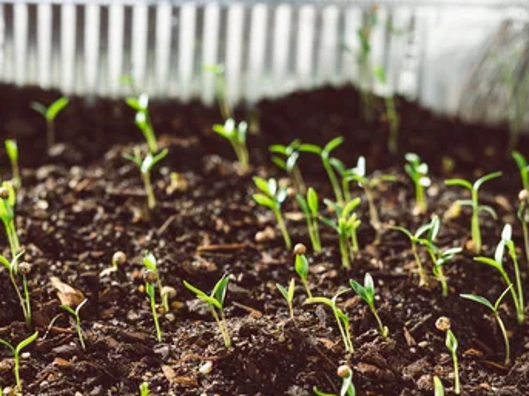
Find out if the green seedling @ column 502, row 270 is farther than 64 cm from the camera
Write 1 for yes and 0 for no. 0
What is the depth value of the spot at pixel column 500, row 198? Roughly 54.5 cm.
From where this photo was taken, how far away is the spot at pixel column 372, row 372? About 45.7 cm from the camera.
